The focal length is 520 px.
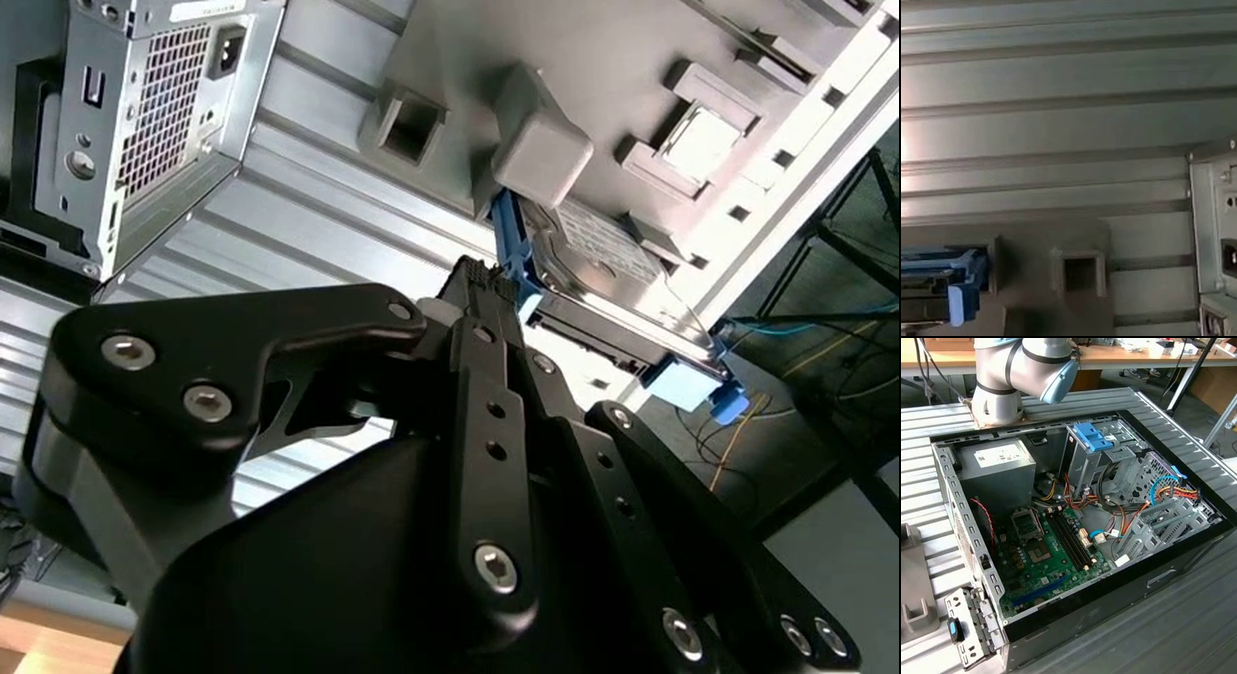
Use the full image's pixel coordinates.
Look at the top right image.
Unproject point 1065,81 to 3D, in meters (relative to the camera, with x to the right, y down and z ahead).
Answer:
(-0.004, -0.062, 0.380)

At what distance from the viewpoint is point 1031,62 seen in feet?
1.242

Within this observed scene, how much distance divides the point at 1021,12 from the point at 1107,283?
8.08 inches

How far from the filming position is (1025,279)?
361mm

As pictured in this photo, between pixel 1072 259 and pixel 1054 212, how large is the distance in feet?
0.143

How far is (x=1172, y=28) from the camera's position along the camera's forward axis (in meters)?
0.389

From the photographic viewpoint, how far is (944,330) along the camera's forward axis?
352 millimetres

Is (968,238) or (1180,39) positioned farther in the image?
(1180,39)

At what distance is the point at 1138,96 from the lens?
1.259ft

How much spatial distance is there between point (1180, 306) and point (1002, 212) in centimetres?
14.4

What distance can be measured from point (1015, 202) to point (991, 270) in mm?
64

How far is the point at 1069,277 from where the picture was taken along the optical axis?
34.9 centimetres

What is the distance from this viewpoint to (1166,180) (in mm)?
381

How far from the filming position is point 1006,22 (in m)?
0.379

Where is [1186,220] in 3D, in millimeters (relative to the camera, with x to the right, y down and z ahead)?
(84, 38, 379)
